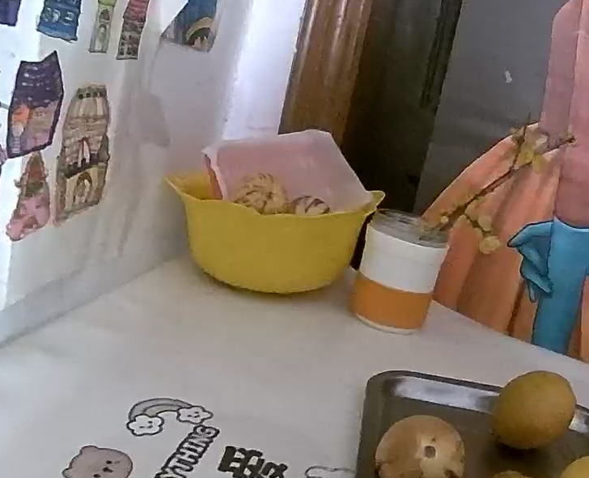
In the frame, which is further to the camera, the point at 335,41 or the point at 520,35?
the point at 520,35

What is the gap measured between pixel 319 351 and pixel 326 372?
0.124 feet

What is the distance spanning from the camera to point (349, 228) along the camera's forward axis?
1.864 ft

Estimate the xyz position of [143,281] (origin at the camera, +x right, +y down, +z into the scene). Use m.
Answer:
(-0.145, 0.038, 0.565)

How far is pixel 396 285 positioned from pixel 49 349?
320 millimetres

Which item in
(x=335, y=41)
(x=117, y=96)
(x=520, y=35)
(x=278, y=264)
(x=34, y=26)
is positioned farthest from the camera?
(x=520, y=35)

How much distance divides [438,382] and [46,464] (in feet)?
0.976

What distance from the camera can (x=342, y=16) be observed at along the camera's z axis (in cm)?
67.2

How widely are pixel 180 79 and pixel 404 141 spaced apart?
0.421 m

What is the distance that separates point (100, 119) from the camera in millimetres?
449

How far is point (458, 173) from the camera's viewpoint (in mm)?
885

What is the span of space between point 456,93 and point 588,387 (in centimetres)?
48.3

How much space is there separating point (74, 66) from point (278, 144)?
266mm

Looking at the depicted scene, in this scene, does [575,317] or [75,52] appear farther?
[575,317]

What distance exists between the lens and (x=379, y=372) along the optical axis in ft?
1.566

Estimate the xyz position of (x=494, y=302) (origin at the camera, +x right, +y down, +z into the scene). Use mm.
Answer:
(313, 90, 904)

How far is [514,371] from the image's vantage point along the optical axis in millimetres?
546

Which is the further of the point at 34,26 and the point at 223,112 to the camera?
the point at 223,112

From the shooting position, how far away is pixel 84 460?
11.17 inches

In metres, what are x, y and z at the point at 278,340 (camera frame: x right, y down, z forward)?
(-0.013, 0.085, 0.501)

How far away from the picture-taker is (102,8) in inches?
16.06

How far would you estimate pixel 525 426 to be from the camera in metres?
0.368

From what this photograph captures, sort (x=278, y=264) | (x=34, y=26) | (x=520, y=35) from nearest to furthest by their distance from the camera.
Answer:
(x=34, y=26) < (x=278, y=264) < (x=520, y=35)
